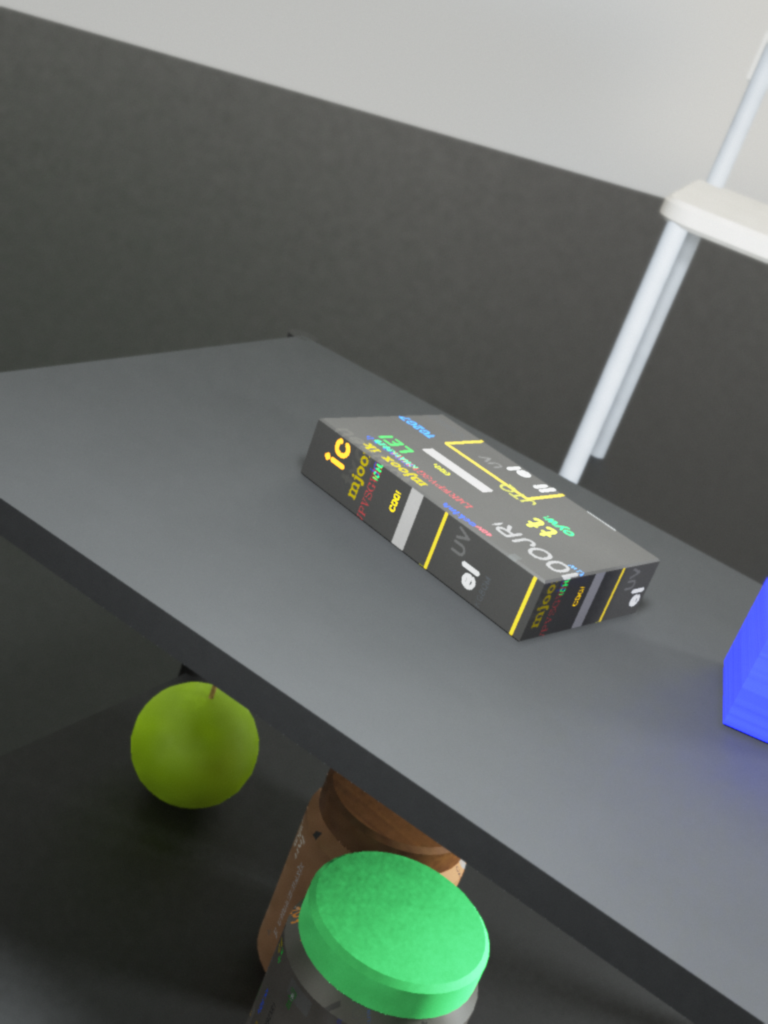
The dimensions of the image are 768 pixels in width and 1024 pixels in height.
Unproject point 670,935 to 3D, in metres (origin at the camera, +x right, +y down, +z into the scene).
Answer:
(0.072, 0.106, 0.322)

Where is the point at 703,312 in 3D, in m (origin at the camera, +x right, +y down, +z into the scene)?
(0.891, -0.556, 3.594)

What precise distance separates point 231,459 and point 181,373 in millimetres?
81

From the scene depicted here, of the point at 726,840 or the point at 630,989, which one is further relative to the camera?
the point at 630,989

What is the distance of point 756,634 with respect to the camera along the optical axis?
0.440m

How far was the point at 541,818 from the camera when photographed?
0.349m

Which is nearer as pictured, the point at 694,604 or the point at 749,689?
the point at 749,689

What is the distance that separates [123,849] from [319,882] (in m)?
0.194

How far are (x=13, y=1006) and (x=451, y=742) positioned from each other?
0.243 meters

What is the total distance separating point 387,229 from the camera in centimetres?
316.3

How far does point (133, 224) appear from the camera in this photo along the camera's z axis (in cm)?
242.4

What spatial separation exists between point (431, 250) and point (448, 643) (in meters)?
2.780

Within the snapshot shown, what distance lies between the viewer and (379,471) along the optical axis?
47.5 centimetres

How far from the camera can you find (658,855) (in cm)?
35.2

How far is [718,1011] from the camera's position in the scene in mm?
310

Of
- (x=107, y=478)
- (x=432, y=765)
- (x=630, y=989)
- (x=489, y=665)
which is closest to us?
(x=432, y=765)

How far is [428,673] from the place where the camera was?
398 mm

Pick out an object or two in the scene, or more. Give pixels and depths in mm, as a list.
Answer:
- jar [375,948]: 413 mm
